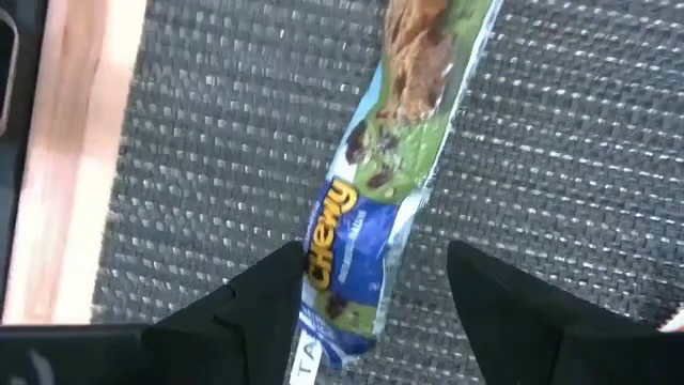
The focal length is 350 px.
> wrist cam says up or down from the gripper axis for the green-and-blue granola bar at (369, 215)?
up
